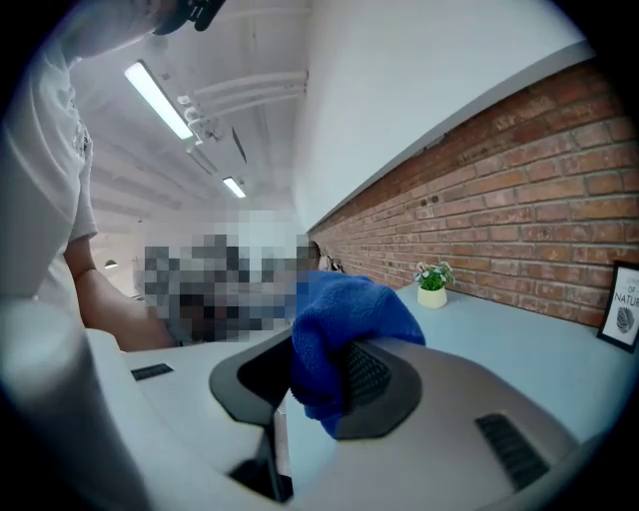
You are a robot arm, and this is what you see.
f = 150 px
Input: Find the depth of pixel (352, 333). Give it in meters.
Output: 0.083
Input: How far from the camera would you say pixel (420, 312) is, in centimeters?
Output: 54.0
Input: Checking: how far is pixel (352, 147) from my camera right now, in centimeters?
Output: 84.4
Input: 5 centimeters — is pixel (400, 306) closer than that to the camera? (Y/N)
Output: N.
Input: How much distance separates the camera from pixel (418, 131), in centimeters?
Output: 40.7
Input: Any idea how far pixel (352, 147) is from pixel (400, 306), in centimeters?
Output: 105.3
